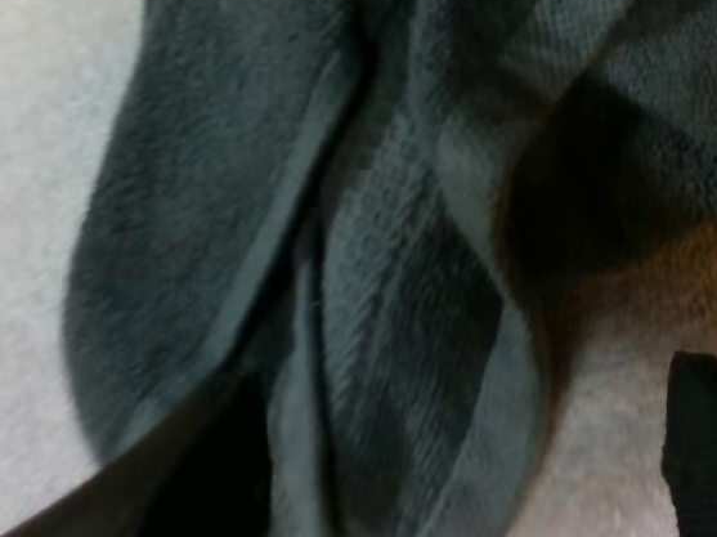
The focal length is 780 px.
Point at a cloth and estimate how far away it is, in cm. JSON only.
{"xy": [487, 108], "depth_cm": 18.0}
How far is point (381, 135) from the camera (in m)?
0.200
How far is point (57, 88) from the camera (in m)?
0.300
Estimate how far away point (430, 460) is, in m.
0.199
